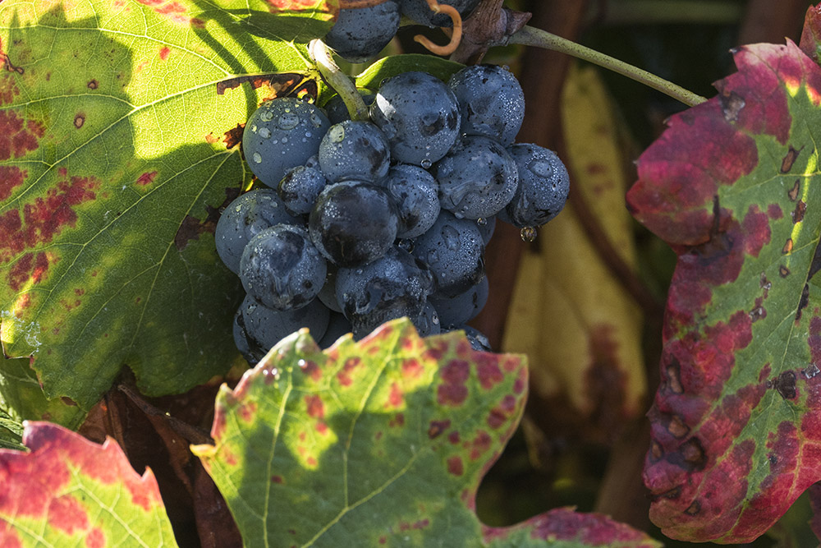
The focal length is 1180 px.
Prompt: Tell me the distance between the camera and the bunch of grapes at 382,208. Give it in inches.
Response: Maybe 8.0 inches.

Prompt: Please report the distance between the lens and the small green stem at 603,61. Give it in inches.
Response: Depth: 9.1 inches.

Prompt: 20 inches: is the dark purple grape at 382,291 farther than that from the camera? (yes/no)
Response: No

Prompt: Compare the spot at 355,204 with the spot at 145,301: which one is closer to the camera?
Response: Closer: the spot at 355,204

Prompt: What's the distance to the spot at 182,48 from the camera position? Give it in inches.
Response: It's about 8.8 inches away.

Prompt: The dark purple grape at 382,291 from the bunch of grapes at 382,208, distance? Give it in inches.
Response: Just about 0.6 inches.

Prompt: Please tell me the depth of the spot at 819,301 as seen from the camera. Give it in inches.
Response: The camera is 8.8 inches from the spot at 819,301.

Prompt: How far is the spot at 819,301 away from the small green stem at 603,61? Give it in inches.
Response: That's roughly 2.4 inches.

